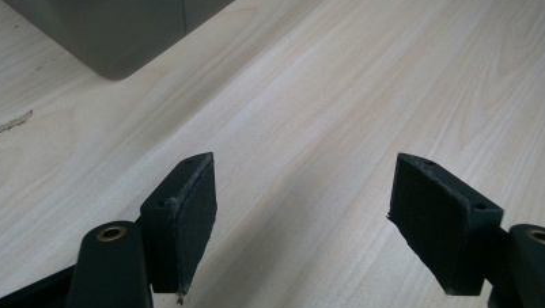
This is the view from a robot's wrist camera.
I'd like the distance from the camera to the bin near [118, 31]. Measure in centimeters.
Close to 14.6 cm.
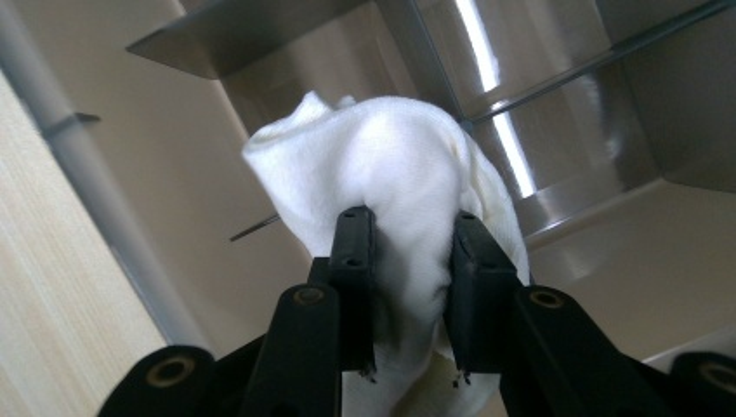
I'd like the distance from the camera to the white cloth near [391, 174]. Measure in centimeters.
Close to 9.3 cm.
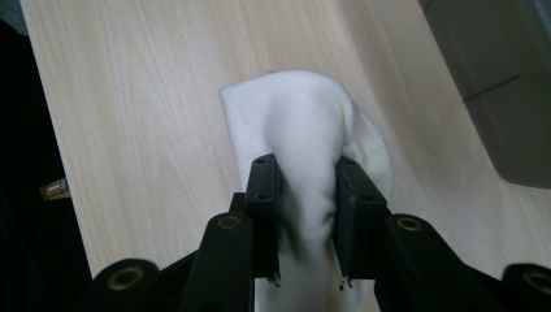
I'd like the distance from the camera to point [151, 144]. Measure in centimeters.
Close to 18.6 cm.
